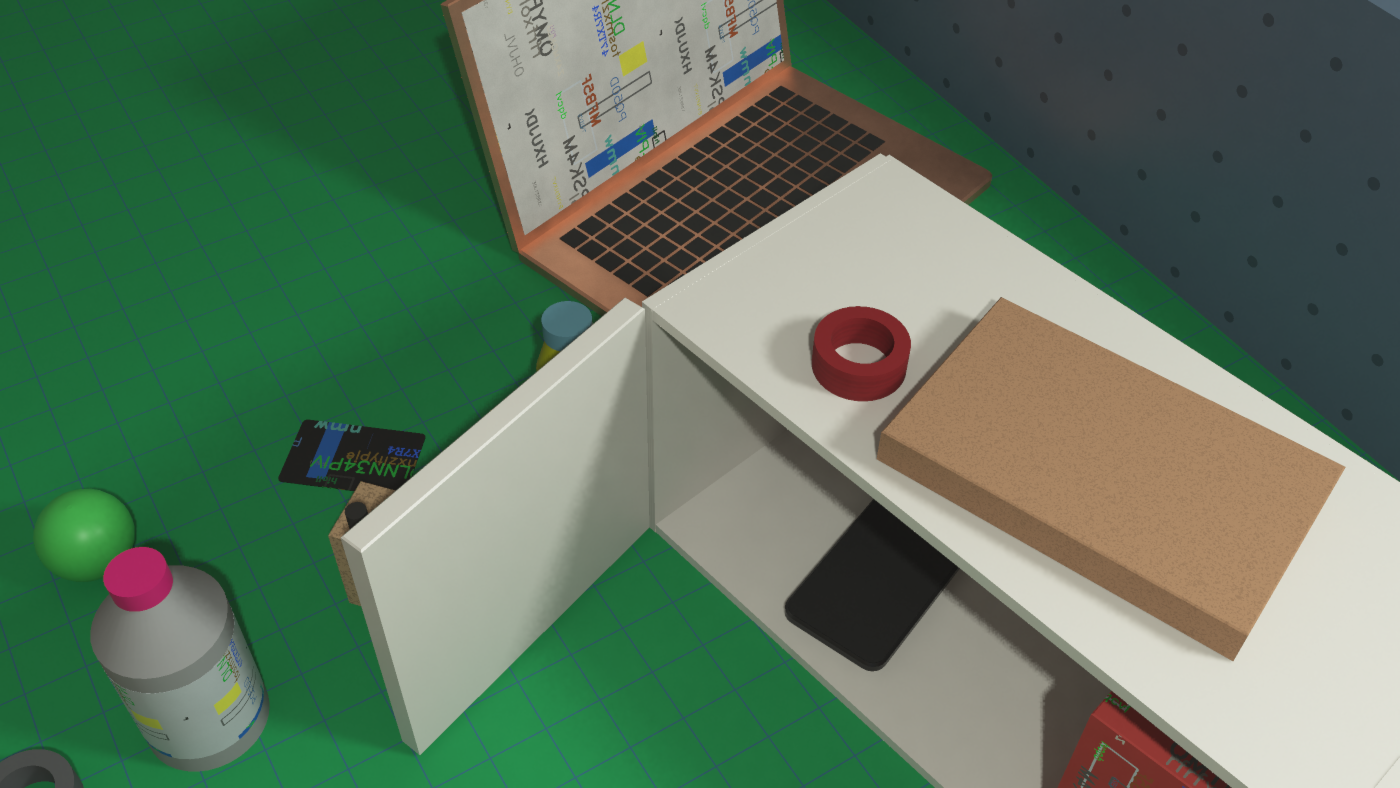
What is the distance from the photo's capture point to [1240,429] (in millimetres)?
665

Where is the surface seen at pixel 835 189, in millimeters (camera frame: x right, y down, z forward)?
(79, -119, 811)

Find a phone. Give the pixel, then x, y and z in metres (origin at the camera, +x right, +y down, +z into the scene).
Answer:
(870, 589), at (0.104, 0.119, 0.849)

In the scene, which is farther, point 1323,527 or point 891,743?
point 891,743

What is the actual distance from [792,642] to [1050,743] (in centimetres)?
15.7

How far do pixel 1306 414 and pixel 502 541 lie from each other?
576mm

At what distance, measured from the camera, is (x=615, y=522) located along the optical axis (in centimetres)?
84.8

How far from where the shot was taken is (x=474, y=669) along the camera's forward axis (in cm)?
79.0

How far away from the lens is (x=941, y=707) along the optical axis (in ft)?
2.64

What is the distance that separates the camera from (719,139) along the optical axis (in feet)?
3.74

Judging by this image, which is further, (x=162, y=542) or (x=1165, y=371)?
(x=162, y=542)

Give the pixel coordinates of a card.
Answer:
(351,456)

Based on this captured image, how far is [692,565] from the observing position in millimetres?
878

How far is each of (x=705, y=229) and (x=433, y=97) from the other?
0.29 meters

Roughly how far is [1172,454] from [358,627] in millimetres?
482

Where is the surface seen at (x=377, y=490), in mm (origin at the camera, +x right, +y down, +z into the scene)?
(-190, 57, 823)

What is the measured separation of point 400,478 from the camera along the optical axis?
3.016 feet

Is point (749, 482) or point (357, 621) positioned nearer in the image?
point (357, 621)

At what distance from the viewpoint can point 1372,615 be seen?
623 millimetres
